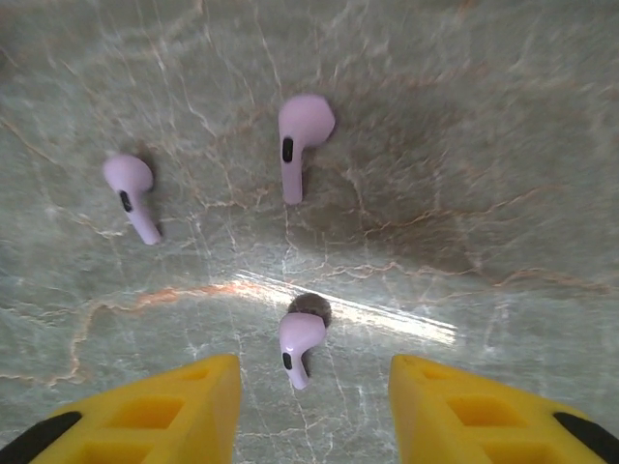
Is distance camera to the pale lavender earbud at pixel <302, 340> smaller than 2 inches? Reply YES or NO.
NO
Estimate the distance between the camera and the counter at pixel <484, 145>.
Approx. 4 inches
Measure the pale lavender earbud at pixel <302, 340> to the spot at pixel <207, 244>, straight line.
Approx. 2 inches
